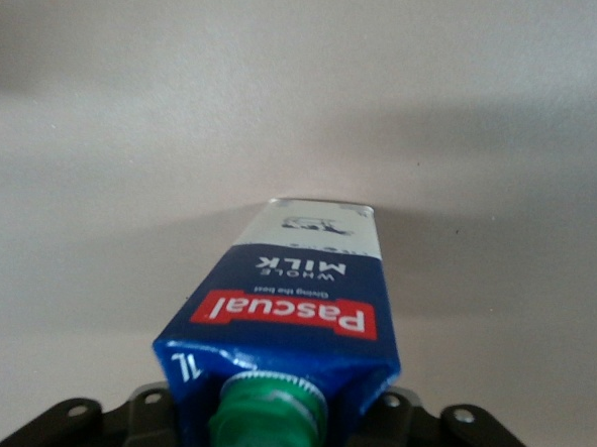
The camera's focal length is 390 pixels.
### Of the milk at 294,287 and pixel 454,50, which sits deeper in the scene? Return JSON.
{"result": "pixel 454,50"}

### If I'm looking through this camera, how far away is pixel 524,15? [inches] Return JSON.
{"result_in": 9.6}

### i need the depth for pixel 483,394
[inches] Return JSON.
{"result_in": 12.7}

### nearer the camera? pixel 388,1 or pixel 386,280
Return JSON.
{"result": "pixel 388,1"}

### Compute the depth of pixel 137,63 in camera coordinates. [inches] Return JSON.
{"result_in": 10.7}

